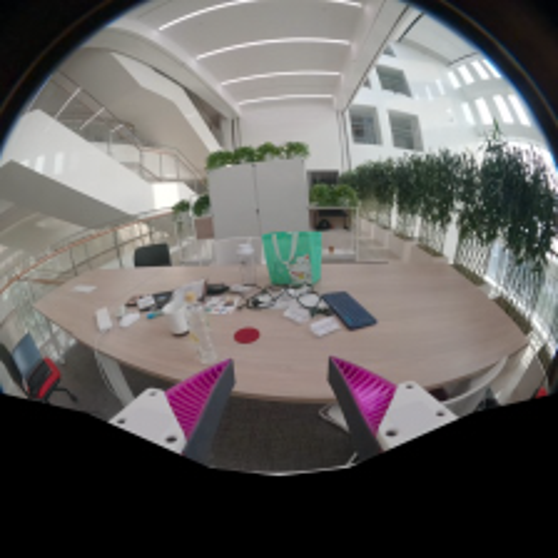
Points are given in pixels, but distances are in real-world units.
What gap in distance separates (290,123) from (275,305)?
9157 mm

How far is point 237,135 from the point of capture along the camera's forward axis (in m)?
7.836

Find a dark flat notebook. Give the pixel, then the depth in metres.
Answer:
[349,312], 0.772 metres

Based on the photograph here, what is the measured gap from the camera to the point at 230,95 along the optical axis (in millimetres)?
6175

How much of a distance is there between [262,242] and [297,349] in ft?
1.976

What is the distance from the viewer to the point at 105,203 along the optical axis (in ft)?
9.938

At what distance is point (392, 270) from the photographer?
116.9 centimetres

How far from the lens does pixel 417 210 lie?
286.9 centimetres

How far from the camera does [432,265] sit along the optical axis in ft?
3.896

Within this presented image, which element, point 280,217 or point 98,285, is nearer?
point 98,285

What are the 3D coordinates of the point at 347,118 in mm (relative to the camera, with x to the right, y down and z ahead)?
(2628, -6132, 6365)

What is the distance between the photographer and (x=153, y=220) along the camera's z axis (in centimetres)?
507.6

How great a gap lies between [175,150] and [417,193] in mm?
7095

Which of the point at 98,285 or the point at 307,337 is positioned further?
the point at 98,285

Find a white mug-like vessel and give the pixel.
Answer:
(183,317)

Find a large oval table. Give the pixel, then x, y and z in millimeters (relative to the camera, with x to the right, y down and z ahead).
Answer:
(374, 337), at (310, 193, 640)

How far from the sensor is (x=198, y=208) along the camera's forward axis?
3.652m

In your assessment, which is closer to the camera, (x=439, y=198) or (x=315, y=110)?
(x=439, y=198)

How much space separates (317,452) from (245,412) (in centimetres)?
52.5

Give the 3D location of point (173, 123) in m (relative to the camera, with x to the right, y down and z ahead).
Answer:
(-3.406, -4.967, 4.989)
